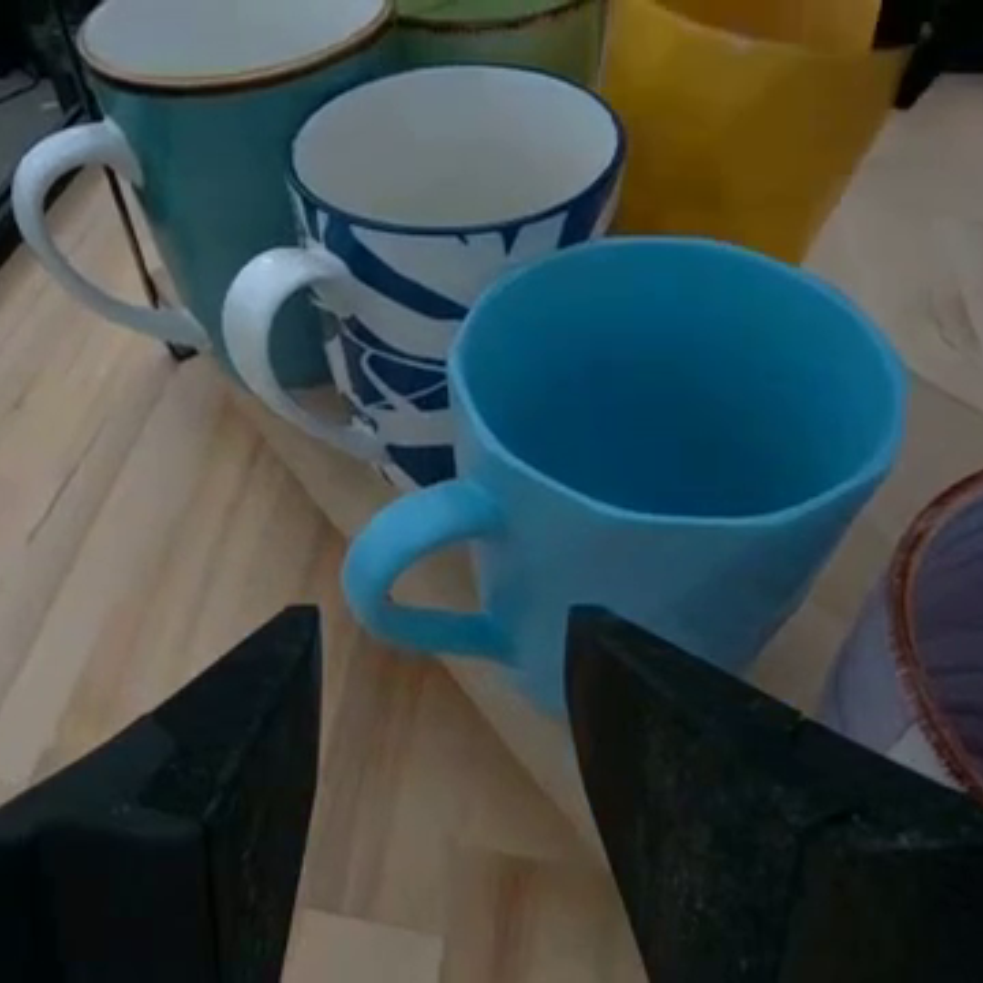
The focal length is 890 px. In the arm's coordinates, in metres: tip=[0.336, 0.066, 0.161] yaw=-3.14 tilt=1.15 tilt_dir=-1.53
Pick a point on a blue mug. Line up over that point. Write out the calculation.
Blue mug: at (675, 435)
Where the gripper would land: below the picture
Gap right in the picture: about 0.059 m
Gap up in the picture: about 0.107 m
Picture right, in the arm's axes = (cos(yaw), sin(yaw)) = (cos(-3.14), sin(-3.14)) = (-1.000, -0.002)
Picture up, in the arm's axes = (-sin(yaw), cos(yaw)) = (0.002, -1.000)
Move = gap right * picture right + gap up * picture up = 0.059 * (-1.000, -0.002) + 0.107 * (0.002, -1.000) = (-0.059, -0.107) m
Goal = tip + move = (0.336, 0.066) + (-0.059, -0.107) = (0.277, -0.041) m
Distance to move = sqrt((-0.059)^2 + (-0.107)^2) = 0.122 m
Lined up to begin with (within 0.02 m)? 0.122 >= 0.02, so no
